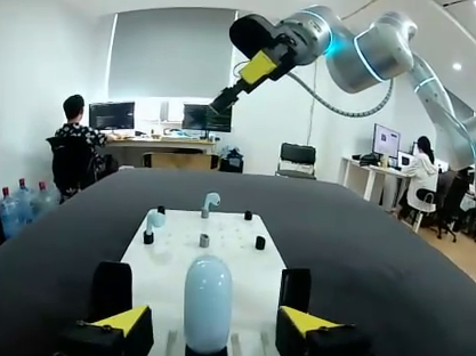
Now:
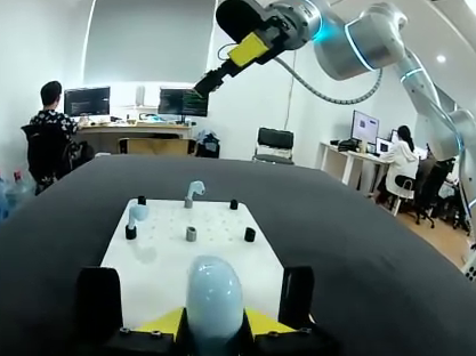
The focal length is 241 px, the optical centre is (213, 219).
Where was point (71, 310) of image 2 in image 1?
[88, 303]
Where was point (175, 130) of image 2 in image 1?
[199, 145]
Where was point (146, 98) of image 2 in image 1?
[170, 113]
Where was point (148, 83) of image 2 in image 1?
[172, 99]
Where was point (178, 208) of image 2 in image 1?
[195, 217]
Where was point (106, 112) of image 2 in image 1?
[131, 126]
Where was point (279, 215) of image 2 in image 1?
[292, 226]
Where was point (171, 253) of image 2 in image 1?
[185, 257]
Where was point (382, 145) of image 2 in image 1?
[404, 158]
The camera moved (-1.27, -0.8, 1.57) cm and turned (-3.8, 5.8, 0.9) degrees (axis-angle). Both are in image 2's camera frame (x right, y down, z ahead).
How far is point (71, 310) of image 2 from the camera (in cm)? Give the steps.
In image 1: (88, 303)
Lens distortion: too large to triangulate
Estimated depth ≈ 14.4 cm
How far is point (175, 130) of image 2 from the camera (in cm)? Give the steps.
In image 1: (199, 145)
Lens distortion: too large to triangulate
Estimated depth ≈ 209.4 cm
